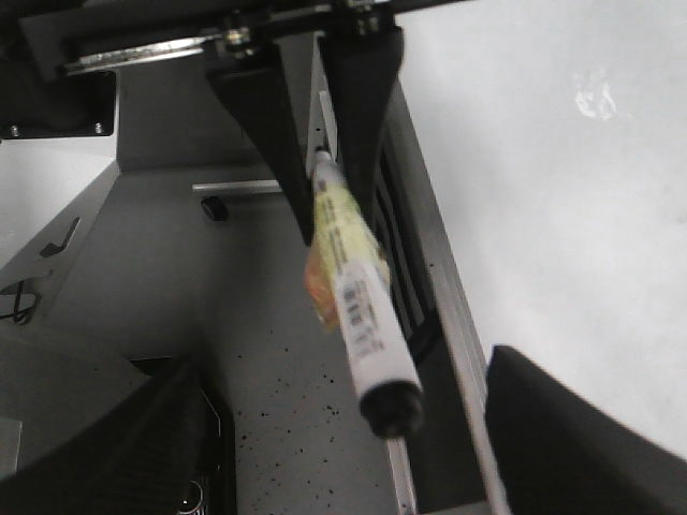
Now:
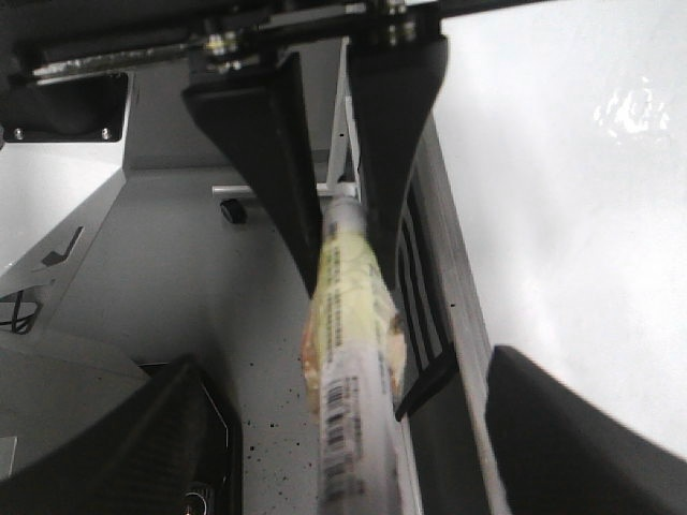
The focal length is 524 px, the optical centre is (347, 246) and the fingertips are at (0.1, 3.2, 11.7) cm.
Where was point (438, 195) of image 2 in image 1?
[413, 167]
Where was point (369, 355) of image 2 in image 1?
[369, 267]
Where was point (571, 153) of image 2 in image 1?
[528, 128]
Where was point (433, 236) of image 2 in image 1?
[410, 204]
